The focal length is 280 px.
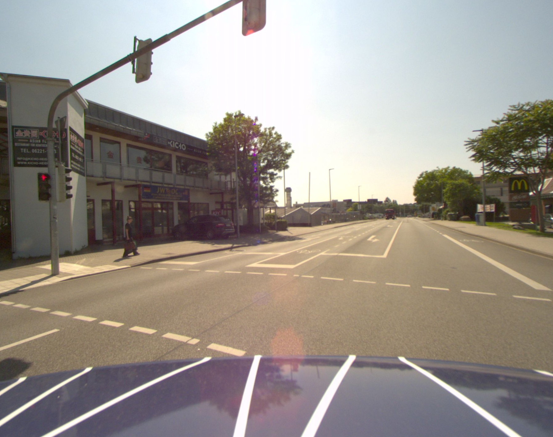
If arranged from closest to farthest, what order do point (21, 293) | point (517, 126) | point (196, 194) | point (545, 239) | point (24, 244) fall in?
point (21, 293) < point (24, 244) < point (545, 239) < point (517, 126) < point (196, 194)

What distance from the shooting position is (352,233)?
2290 centimetres

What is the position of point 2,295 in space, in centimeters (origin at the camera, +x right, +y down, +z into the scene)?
(-681, 191, 651)

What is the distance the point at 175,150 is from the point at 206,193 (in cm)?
547

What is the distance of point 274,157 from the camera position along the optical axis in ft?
90.4

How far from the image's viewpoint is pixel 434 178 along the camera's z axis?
64.2 m

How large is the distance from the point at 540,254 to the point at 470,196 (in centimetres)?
4898

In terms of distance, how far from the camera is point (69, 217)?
11.8 meters

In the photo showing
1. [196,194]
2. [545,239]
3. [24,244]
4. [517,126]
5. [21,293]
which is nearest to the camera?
[21,293]

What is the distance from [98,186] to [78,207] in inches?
166

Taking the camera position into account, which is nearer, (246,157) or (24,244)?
(24,244)

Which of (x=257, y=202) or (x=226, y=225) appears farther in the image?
(x=257, y=202)

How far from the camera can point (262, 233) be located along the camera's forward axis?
1000 inches

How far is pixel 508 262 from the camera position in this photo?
9339 mm

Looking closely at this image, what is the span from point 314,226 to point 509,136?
21293 millimetres

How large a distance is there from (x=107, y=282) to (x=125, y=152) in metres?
13.8

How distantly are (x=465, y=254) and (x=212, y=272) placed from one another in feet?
31.0

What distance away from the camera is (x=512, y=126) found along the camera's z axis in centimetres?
1783

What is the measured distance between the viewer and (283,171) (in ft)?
99.9

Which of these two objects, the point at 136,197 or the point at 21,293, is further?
the point at 136,197

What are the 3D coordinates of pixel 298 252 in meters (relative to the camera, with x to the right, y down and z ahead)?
(0.88, 1.46, 12.38)

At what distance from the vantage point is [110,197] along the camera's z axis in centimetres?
1757

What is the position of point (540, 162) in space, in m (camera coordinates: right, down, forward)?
(17.23, -3.68, 19.73)
